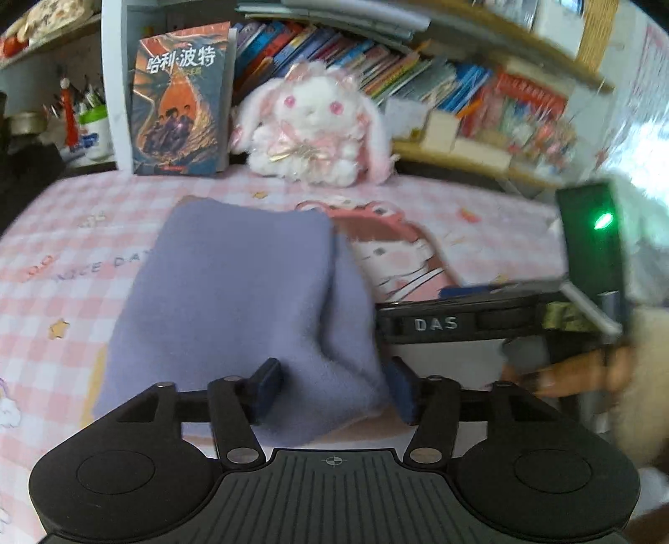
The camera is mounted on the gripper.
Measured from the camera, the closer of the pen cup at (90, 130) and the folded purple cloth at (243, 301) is the folded purple cloth.
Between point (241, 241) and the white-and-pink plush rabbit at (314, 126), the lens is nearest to point (241, 241).
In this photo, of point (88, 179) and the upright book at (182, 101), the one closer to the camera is the upright book at (182, 101).
